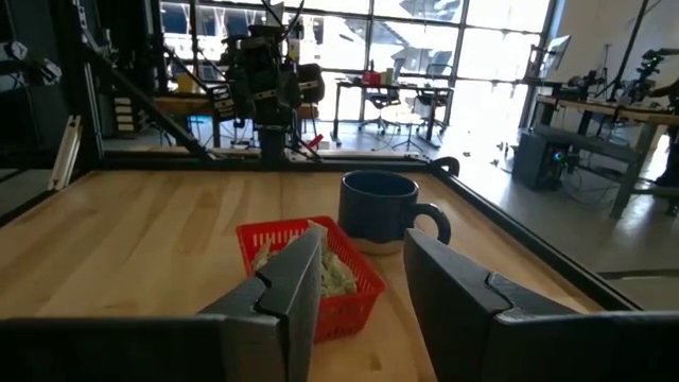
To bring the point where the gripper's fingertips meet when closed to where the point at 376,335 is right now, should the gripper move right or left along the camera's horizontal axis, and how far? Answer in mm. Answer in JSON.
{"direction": "right", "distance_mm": 25}

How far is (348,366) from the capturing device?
287mm

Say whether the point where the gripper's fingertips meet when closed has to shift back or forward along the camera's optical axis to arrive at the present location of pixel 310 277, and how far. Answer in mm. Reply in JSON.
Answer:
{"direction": "back", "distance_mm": 30}

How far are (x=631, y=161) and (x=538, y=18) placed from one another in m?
2.551

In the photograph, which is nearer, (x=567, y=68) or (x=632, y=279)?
(x=632, y=279)

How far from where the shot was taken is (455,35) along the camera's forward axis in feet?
14.280

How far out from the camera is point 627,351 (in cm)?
3.7

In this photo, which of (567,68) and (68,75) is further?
(567,68)

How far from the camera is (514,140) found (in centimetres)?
389.3

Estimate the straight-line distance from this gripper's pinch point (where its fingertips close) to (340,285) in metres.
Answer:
0.227

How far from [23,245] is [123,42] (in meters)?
1.982

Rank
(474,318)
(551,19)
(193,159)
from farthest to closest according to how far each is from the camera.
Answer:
(551,19)
(193,159)
(474,318)

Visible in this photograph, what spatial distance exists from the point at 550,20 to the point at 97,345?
525.0cm

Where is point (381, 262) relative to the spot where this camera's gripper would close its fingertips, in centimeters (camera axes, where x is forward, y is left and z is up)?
(33.1, -4.5, -7.5)

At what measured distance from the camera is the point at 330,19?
4153 millimetres

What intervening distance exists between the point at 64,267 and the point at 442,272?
45.3 cm

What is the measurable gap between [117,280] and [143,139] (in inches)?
67.68

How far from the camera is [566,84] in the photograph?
140.00 inches

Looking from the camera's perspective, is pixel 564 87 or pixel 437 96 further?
pixel 437 96

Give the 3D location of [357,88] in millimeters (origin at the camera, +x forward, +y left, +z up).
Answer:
(4265, -239, 1237)

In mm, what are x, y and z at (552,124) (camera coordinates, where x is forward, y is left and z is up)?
(3675, -2295, 689)

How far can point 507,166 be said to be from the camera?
3.723m

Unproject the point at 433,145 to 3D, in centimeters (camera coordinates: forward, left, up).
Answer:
(416.3, -115.1, 51.9)

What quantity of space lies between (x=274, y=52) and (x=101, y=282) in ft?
1.314

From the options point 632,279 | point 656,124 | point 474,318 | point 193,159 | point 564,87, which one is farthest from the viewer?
point 564,87

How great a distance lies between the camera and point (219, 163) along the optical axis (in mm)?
722

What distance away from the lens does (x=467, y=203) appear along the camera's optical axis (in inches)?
25.42
